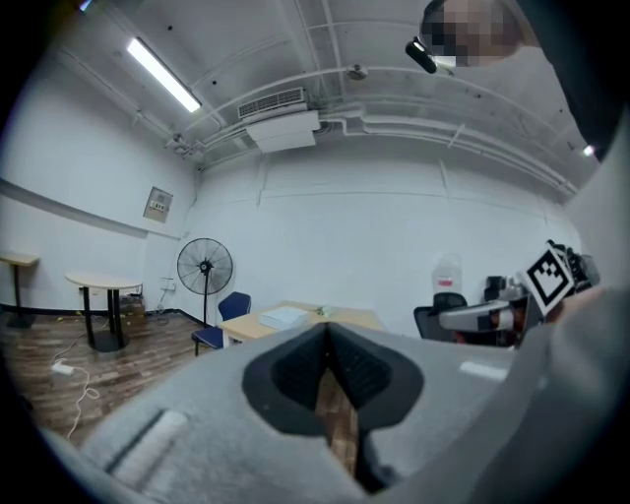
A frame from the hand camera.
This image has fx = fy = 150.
Weighing point (183,272) against point (365,311) for camera distance, the nearer is point (365,311).
Point (292,312) is at a depth of 3 feet.
Relative to the camera, point (207,316) sits at a depth of 6 feet.
The distance between the lens and point (355,263) is 5 feet.
The range from the camera to point (224,304) is 5 feet.
